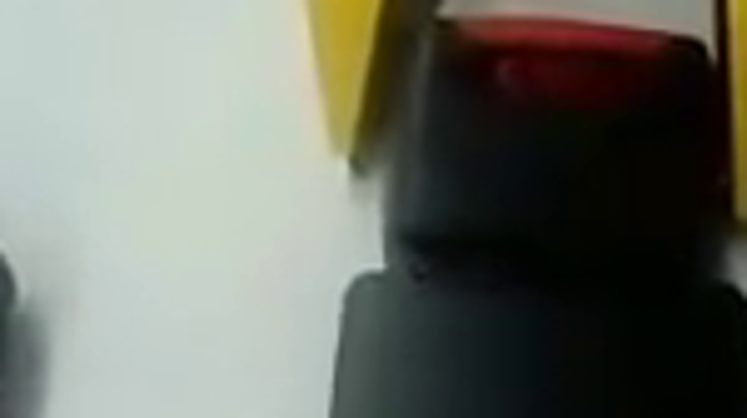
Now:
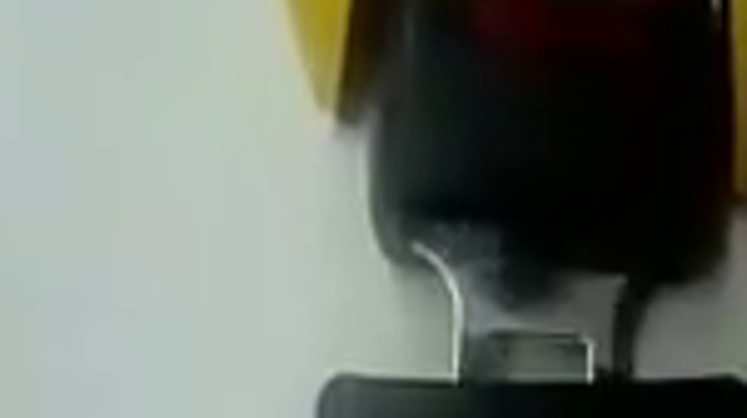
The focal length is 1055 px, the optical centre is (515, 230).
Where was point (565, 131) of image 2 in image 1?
moved
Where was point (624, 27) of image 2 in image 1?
moved
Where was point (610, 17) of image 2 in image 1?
moved
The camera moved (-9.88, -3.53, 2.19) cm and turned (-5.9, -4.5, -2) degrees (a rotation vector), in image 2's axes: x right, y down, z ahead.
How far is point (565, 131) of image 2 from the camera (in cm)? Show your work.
Match in image 1: it moved, so can't triangulate
Estimated depth ≈ 15.0 cm
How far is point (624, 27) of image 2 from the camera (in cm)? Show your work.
Match in image 1: it moved, so can't triangulate
Estimated depth ≈ 15.4 cm
